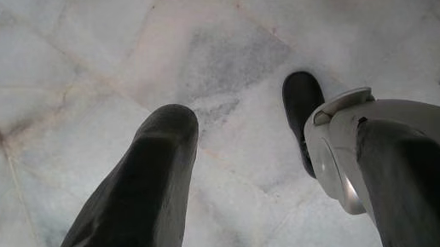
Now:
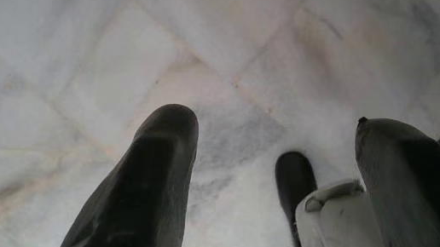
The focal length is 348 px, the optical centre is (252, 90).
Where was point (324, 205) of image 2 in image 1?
[333, 117]
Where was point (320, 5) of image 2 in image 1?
out of view
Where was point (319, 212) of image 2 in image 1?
[328, 124]
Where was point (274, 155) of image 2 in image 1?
[280, 76]
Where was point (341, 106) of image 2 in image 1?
[350, 21]
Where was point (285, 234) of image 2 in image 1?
[295, 153]
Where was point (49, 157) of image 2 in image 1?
[54, 92]
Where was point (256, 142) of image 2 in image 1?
[261, 64]
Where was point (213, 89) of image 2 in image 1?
[213, 12]
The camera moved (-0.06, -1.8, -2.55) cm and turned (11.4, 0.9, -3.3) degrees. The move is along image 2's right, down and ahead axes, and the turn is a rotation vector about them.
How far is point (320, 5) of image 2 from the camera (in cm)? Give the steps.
Same point in image 1: out of view, so can't triangulate
Depth ≈ 67.6 cm
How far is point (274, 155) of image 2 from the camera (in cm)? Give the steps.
Same point in image 1: (280, 76)
Lens distortion: small
Corrected for the turn = (280, 76) rotated by (-11.4, -0.9, 3.3) degrees = (274, 147)
Disparity in y = 147 - 155 = -8 px, too small to triangulate
Depth ≈ 65.0 cm
